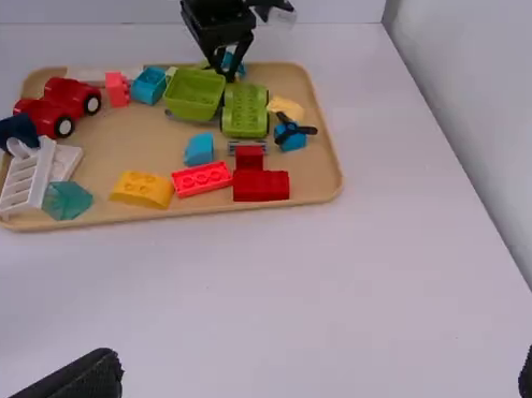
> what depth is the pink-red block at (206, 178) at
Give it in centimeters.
48.2 centimeters
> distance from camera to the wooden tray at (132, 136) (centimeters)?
52.2 centimeters
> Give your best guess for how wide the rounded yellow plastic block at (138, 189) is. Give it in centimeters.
3.6 centimeters
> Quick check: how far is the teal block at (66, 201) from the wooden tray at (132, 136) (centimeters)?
12.3 centimeters
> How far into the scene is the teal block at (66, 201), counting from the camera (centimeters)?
43.7 centimeters
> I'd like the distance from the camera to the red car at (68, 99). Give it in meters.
0.509 meters
